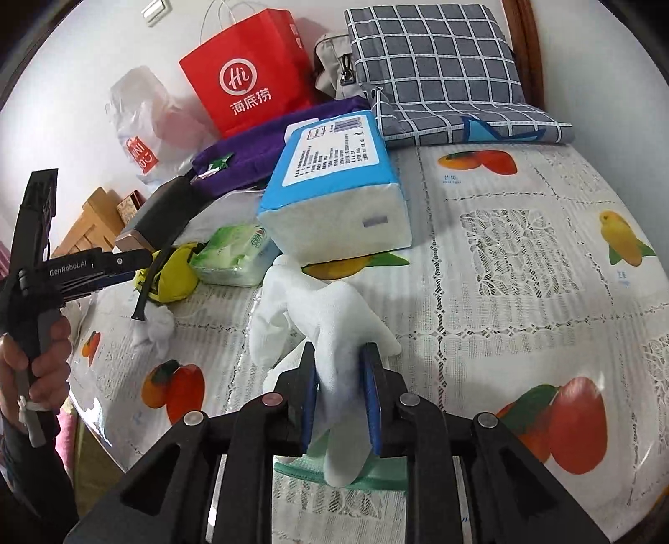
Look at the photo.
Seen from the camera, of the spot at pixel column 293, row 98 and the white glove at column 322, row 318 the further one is the spot at pixel column 293, row 98.
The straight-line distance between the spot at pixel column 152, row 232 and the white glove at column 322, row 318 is 283 mm.
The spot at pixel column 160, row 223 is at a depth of 265 mm.
